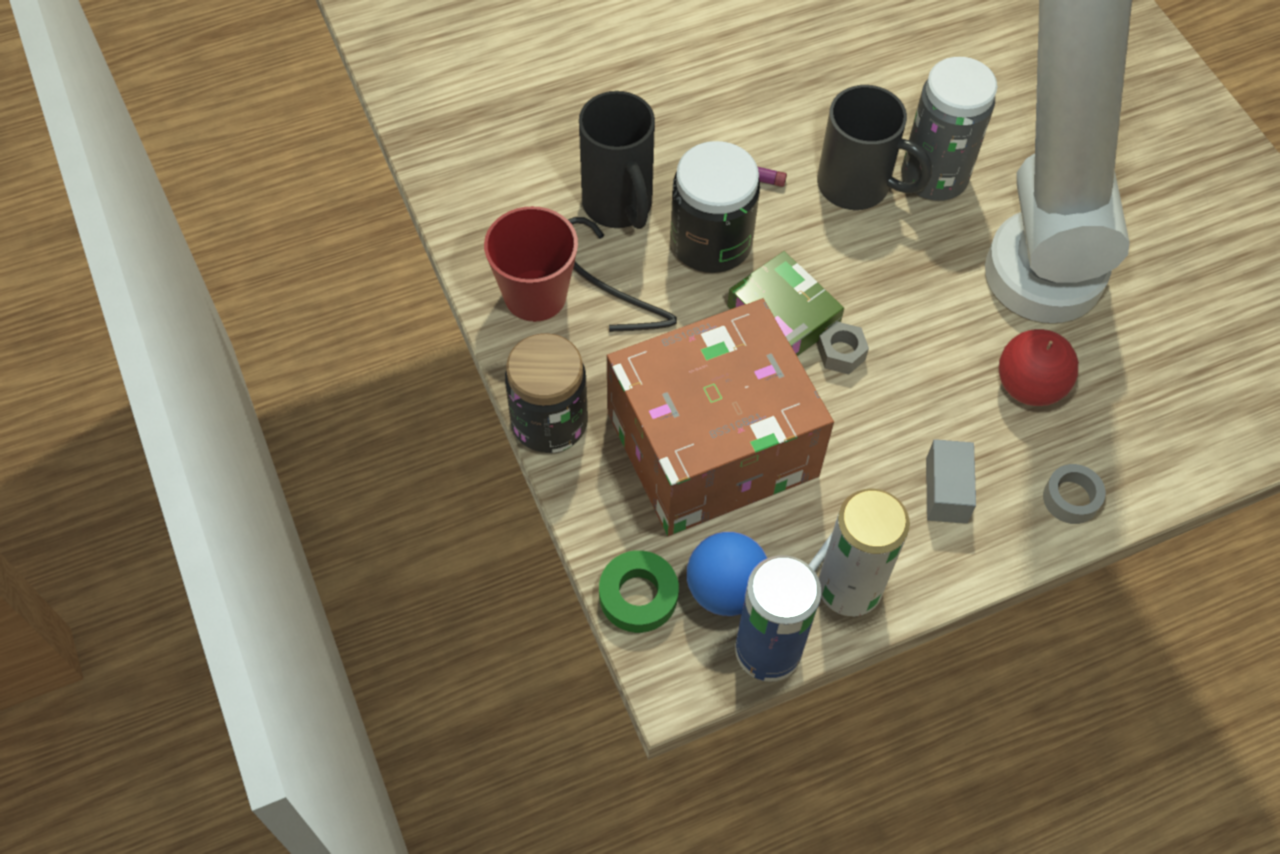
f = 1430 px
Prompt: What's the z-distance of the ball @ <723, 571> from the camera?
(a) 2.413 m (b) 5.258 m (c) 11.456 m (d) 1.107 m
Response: (d) 1.107 m

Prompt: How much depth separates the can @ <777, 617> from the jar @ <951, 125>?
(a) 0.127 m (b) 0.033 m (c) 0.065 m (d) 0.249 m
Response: (d) 0.249 m

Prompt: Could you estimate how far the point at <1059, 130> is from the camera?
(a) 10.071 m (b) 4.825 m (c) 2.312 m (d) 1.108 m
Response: (d) 1.108 m

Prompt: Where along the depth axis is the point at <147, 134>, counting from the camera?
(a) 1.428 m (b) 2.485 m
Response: (b) 2.485 m

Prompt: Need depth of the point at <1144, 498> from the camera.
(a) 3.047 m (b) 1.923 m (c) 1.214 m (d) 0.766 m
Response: (c) 1.214 m

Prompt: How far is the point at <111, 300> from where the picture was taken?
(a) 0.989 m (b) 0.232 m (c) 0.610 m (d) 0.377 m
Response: (a) 0.989 m

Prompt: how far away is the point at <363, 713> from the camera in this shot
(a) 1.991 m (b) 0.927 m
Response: (a) 1.991 m

